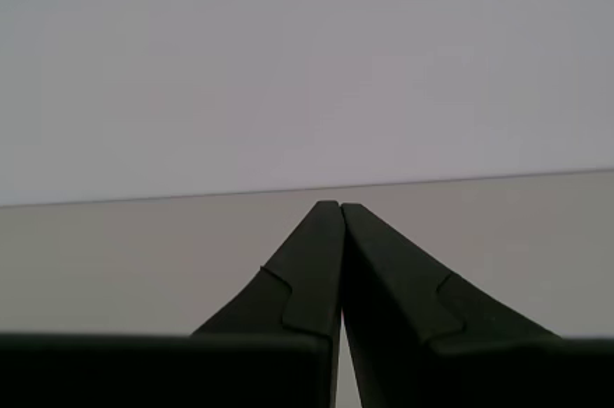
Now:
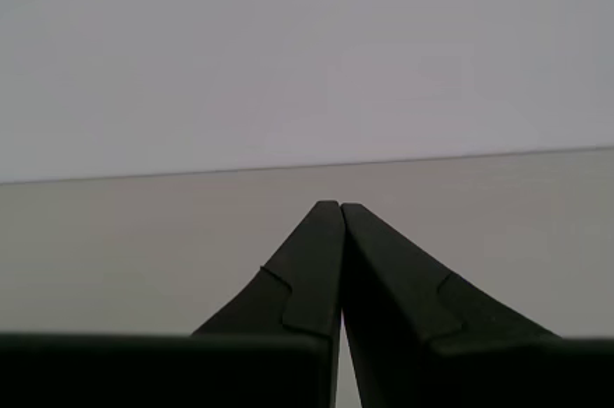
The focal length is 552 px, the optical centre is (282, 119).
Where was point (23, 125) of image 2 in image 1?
[18, 147]
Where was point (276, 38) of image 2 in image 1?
[272, 55]
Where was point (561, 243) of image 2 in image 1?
[564, 256]
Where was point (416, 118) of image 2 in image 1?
[414, 131]
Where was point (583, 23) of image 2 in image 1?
[579, 33]
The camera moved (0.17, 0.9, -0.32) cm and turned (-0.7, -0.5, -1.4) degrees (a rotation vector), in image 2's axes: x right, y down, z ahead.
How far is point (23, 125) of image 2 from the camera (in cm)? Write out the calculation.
Same point in image 1: (18, 147)
Lens distortion: small
With the camera's turn undone = (18, 147) rotated by (0.7, 0.5, 1.4) degrees = (23, 134)
Parallax in y = 134 − 125 = 9 px, too small to triangulate
Depth by eye ≈ 52.7 cm
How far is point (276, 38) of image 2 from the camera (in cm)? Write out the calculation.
Same point in image 1: (272, 55)
Lens distortion: small
With the camera's turn undone = (272, 55) rotated by (0.7, 0.5, 1.4) degrees = (278, 48)
Parallax in y = 48 − 38 = 10 px
Pixels from centre = 48 − 119 = -71 px
Depth = (focal length × move down − pixels from centre × move ahead) / parallax = (552 × 0.9 − (-71) × (-0.32)) / 10 = (496.8 − 22.72) / 10 = 474.08 / 10 = 47.4 cm
